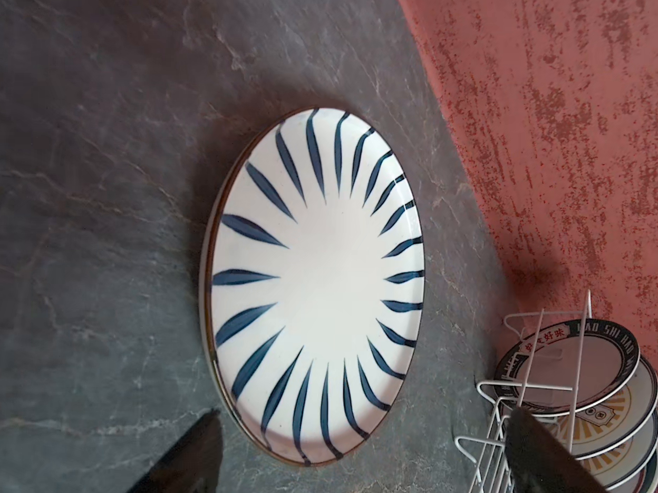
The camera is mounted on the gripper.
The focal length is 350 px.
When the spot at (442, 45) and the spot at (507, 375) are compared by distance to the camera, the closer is the spot at (442, 45).
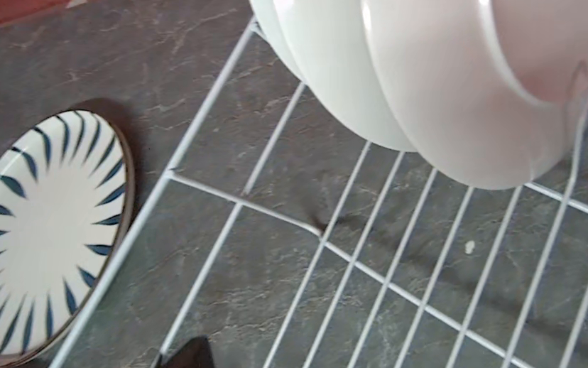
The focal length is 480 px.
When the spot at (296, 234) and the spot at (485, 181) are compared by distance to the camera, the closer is the spot at (485, 181).
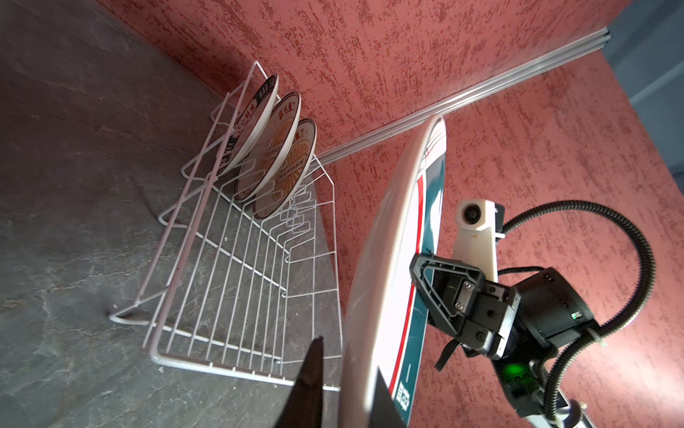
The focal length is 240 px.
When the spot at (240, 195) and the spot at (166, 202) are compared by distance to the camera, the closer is the spot at (166, 202).
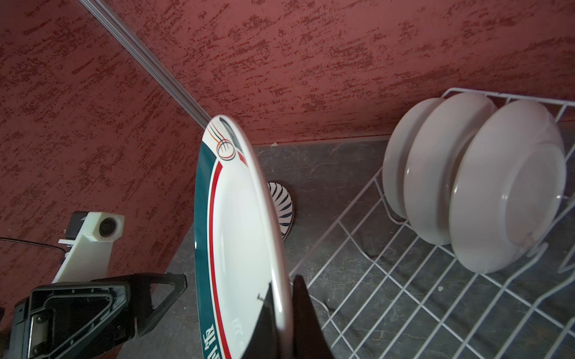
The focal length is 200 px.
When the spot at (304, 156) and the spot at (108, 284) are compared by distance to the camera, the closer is the spot at (108, 284).
